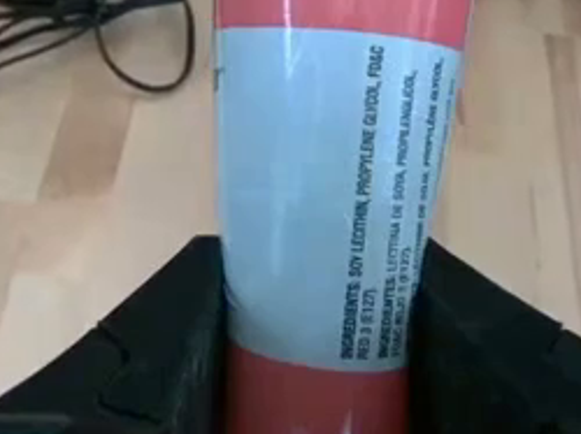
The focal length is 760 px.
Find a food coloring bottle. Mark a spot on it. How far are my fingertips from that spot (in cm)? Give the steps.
Where the fingertips would meet: at (309, 273), depth ~ 11.0 cm
Food coloring bottle: at (338, 135), depth ~ 8.6 cm
Forward = object depth - fingertip depth = 8.6 - 11.0 = -2.4 cm
Right of the fingertips ~ 0.1 cm
Down from the fingertips ~ -2.0 cm
Total distance = sqrt(forward**2 + right**2 + down**2) = sqrt((-2.4)**2 + 0.1**2 + (-2.0)**2) = 3.1 cm
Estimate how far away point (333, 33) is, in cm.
8.6
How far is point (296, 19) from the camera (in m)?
0.087
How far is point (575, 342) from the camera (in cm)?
7.3
